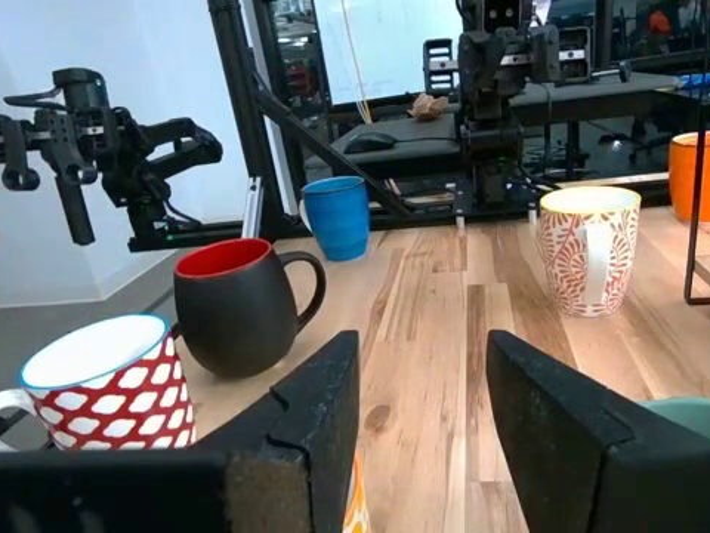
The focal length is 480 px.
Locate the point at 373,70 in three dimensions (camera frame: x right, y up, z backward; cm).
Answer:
(13.6, 137.4, -337.4)

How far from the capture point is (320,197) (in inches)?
25.68

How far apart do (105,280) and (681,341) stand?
9.251 feet

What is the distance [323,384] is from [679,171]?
677mm

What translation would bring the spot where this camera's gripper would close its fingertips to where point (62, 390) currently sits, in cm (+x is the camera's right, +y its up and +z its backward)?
(-17.0, -4.6, -15.2)

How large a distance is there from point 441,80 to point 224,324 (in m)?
0.37

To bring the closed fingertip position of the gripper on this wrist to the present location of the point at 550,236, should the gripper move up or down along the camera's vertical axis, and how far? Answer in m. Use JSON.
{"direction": "up", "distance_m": 0.046}

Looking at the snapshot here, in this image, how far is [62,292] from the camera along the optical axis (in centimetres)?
271.1

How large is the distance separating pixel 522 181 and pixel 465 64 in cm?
28.6

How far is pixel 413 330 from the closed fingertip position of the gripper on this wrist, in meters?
0.36

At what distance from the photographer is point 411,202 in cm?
82.3

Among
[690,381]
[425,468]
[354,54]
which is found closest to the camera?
[425,468]

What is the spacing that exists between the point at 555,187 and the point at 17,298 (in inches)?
117.62

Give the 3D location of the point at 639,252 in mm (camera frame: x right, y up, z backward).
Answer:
(334, 16, -540)

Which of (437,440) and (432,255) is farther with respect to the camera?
(432,255)

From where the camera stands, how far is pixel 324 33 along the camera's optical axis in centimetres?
337.5

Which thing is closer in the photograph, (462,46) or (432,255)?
(462,46)

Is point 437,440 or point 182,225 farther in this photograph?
point 182,225

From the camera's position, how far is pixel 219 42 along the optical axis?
723mm

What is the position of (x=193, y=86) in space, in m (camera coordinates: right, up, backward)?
(-1.004, 1.121, -3.071)

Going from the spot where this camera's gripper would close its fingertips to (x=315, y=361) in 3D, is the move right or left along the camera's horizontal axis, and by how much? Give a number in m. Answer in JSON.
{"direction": "left", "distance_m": 0.025}

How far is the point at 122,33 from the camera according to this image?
2885 millimetres

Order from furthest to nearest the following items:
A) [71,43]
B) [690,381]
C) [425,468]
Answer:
[71,43] > [690,381] > [425,468]

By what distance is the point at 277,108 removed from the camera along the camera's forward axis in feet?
2.50

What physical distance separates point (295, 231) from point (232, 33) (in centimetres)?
31.5

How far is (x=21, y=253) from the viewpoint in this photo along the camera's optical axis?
104.32 inches

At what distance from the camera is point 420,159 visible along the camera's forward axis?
41.59 inches
